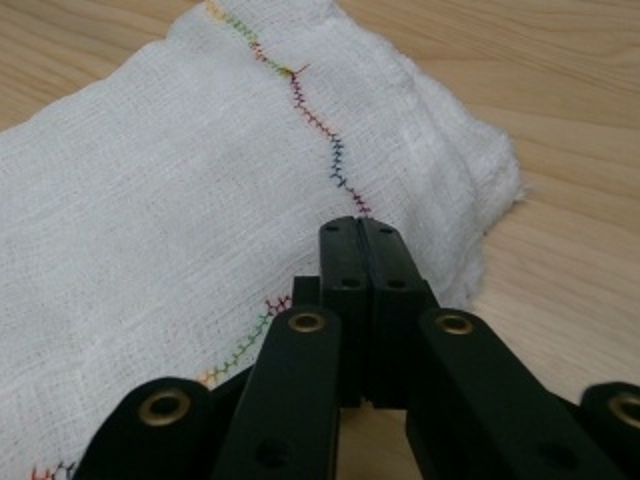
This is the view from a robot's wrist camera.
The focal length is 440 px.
Q: The spot at pixel (487, 71) is how far from the camera?
A: Approximately 6.0 inches.
Q: distance the spot at pixel (117, 383) and the spot at pixel (625, 233)
A: roughly 5.4 inches
Q: Checking: how far is the spot at pixel (163, 143) from my camera right now?
A: 5.1 inches.
Q: I want to know how far the spot at pixel (97, 253) is from the camera.
A: That's 4.3 inches.
Q: Next, the distance between the spot at pixel (163, 143) and the spot at pixel (129, 117).
A: roughly 0.7 inches
Q: Which sits closer to the camera, the spot at pixel (625, 233) or the spot at pixel (87, 319), in this frame?
A: I'd say the spot at pixel (87, 319).
